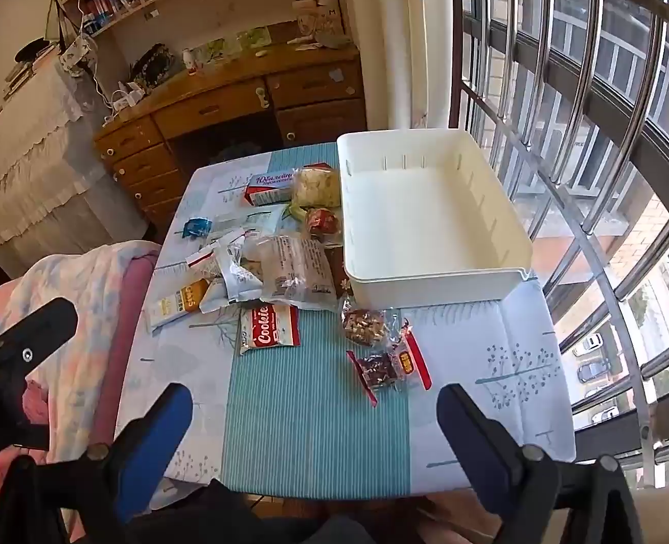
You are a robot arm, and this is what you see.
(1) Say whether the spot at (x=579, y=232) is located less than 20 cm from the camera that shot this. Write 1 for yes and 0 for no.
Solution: 0
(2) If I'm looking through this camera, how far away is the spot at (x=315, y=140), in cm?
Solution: about 120.4 cm
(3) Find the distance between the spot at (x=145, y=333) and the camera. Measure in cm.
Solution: about 44.7 cm
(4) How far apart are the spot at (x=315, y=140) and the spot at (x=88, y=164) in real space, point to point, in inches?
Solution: about 43.2 in
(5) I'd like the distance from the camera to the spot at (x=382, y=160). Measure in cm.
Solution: about 57.1 cm
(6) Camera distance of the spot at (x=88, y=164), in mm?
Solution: about 1100 mm
